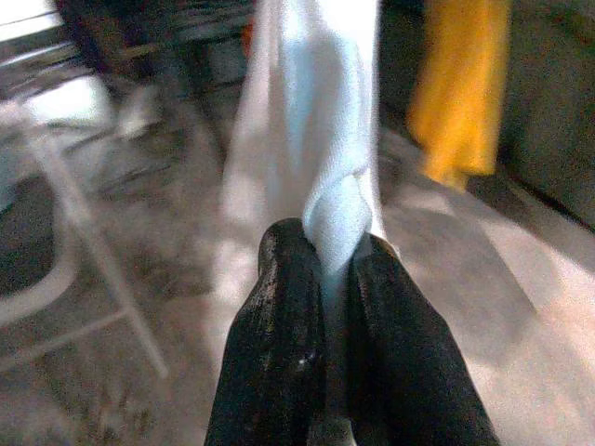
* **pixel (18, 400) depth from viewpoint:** 0.844m
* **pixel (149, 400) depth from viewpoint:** 0.826m
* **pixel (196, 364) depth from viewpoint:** 0.866m
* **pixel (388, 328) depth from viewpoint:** 0.061m
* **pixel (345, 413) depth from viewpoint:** 0.072m
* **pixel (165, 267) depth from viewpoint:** 1.060m
